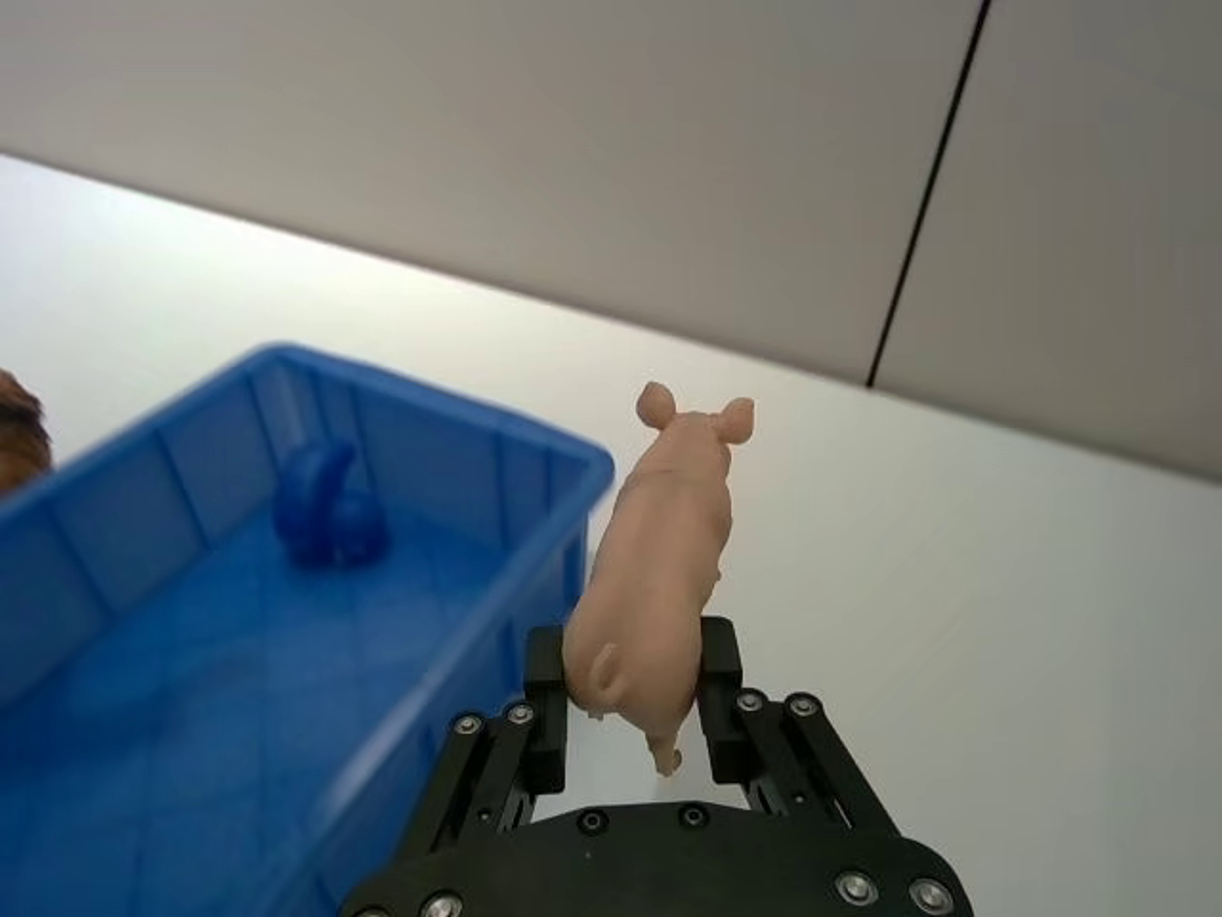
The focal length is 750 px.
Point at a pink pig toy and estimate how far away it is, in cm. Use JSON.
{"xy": [634, 629], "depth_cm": 15.8}
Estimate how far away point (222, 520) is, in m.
0.333
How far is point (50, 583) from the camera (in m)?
0.270
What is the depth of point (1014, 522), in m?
0.377
